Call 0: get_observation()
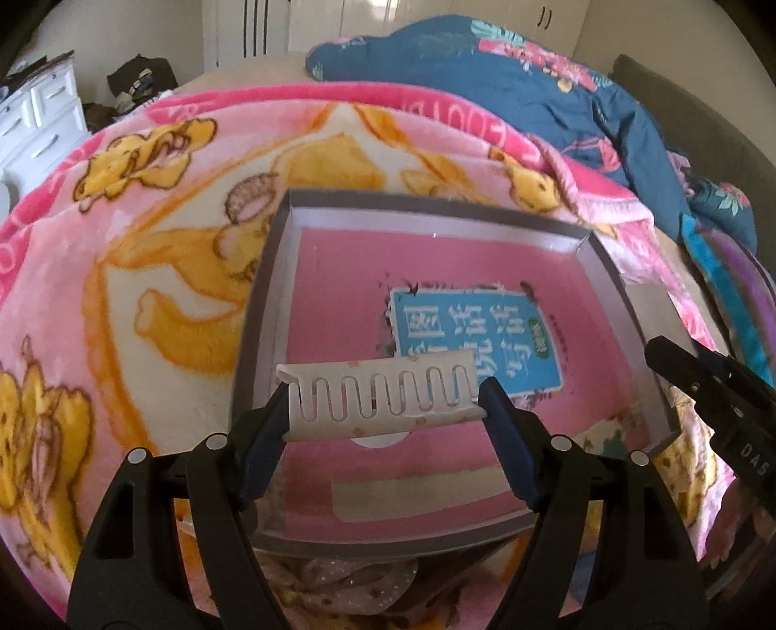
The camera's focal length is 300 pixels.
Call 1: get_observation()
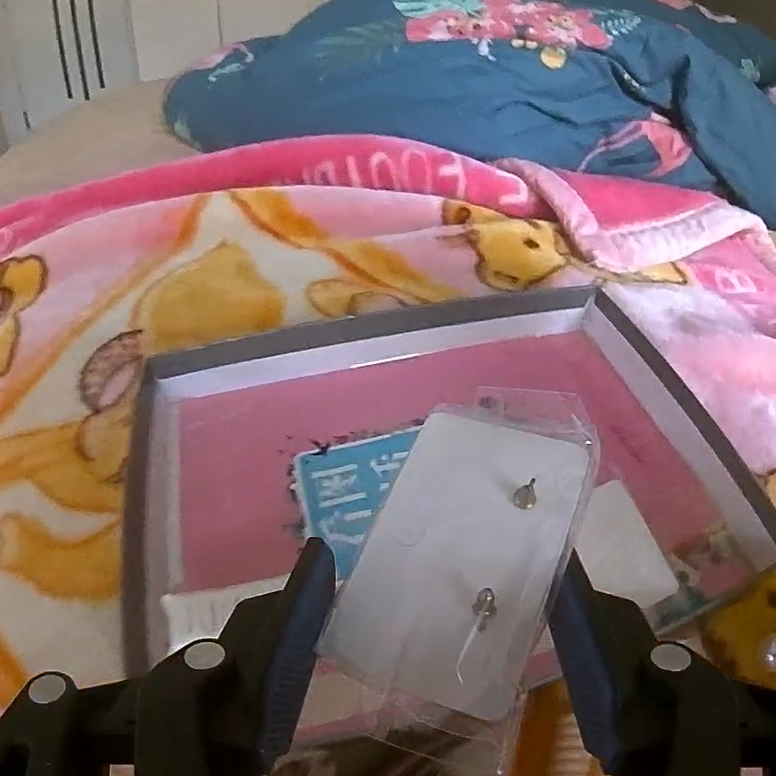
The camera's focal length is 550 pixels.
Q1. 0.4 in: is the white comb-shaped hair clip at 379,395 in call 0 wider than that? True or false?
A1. True.

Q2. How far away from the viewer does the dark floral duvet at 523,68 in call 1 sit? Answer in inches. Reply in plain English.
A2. The camera's distance to the dark floral duvet at 523,68 in call 1 comes out to 18.3 in.

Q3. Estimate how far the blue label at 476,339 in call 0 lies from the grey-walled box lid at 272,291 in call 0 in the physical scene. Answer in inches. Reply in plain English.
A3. The direct distance between the grey-walled box lid at 272,291 in call 0 and the blue label at 476,339 in call 0 works out to 5.3 in.

